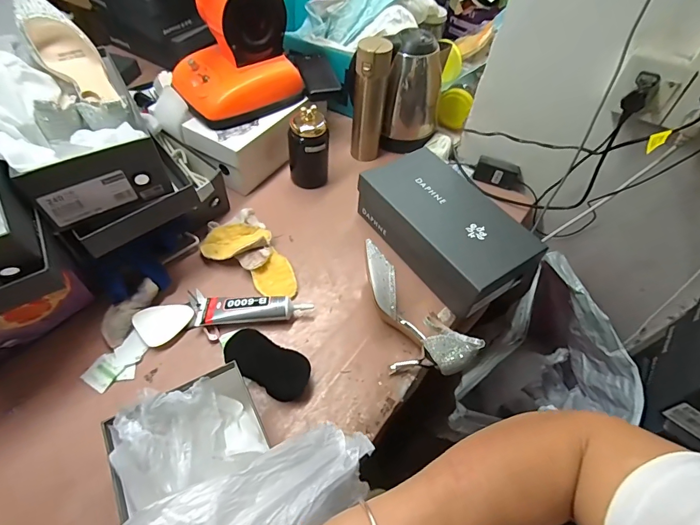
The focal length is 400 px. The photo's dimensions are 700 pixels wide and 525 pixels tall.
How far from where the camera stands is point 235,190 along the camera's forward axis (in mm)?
775

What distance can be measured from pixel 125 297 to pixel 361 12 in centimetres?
74.1

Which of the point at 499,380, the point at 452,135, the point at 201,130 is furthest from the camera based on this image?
the point at 452,135

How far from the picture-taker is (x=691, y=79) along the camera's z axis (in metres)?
0.562

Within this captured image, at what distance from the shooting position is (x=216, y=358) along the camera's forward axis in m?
0.591

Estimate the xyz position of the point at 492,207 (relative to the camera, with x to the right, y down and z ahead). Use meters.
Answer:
(0.239, -0.092, 0.667)

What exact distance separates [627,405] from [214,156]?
864mm

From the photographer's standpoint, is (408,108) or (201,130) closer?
(201,130)

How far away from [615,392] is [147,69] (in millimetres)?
1283

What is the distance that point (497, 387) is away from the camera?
0.837 meters

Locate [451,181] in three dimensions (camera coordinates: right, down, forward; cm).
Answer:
(17.9, -14.2, 70.1)

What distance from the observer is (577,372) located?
79.6 centimetres

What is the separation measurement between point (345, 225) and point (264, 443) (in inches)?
17.07

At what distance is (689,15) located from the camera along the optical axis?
538 millimetres

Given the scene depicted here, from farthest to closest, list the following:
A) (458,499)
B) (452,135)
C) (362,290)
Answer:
1. (452,135)
2. (362,290)
3. (458,499)

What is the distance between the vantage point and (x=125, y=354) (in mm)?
581

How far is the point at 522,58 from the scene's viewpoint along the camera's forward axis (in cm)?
69.2

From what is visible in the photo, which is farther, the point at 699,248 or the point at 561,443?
the point at 699,248

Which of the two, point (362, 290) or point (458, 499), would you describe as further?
point (362, 290)

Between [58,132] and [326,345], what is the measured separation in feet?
1.527

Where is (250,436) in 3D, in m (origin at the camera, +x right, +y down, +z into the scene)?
(-0.113, 0.197, 0.449)

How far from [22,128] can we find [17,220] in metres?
0.144

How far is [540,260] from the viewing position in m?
0.811
